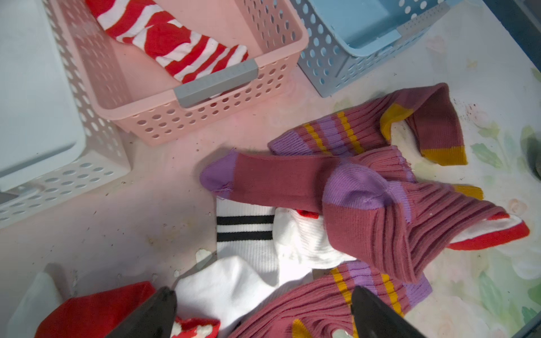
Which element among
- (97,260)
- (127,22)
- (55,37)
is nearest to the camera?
(55,37)

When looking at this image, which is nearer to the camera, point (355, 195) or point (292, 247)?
point (355, 195)

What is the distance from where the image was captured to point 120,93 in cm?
21.1

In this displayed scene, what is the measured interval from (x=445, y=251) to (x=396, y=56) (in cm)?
28.3

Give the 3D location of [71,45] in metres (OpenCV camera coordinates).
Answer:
(-0.166, -0.110, 0.164)

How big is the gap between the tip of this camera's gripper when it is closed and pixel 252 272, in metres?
0.101

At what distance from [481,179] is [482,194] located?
2.1 centimetres

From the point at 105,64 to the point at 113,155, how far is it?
9.8 centimetres

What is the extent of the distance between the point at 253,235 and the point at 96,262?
0.565 feet

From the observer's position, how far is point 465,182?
0.273 m

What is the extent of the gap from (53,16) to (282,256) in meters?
0.309

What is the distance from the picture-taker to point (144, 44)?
0.241 meters

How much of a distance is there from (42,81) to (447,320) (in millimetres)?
578

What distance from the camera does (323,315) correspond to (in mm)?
201

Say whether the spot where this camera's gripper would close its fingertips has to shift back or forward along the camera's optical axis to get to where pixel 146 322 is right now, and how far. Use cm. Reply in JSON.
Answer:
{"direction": "back", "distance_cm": 2.7}

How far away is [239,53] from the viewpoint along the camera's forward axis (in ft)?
0.803

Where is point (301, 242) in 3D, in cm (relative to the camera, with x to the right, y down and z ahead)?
(4.1, 6.4, 20.8)

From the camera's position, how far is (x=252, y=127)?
10.07 inches

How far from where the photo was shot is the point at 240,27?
0.286 m

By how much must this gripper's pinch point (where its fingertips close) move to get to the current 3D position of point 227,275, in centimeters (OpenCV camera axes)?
(-3.9, 4.3, 10.5)

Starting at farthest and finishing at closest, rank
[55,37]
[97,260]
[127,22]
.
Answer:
[127,22] > [97,260] > [55,37]

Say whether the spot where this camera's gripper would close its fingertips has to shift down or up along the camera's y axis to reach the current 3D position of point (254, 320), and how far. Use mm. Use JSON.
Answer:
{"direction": "down", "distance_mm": 77}

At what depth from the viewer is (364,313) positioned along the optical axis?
8.0cm

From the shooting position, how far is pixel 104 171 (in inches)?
7.75

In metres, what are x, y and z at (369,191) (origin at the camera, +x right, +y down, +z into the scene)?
(0.094, 0.009, 0.170)

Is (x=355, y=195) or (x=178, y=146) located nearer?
(x=355, y=195)

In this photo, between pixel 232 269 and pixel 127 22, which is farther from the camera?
pixel 127 22
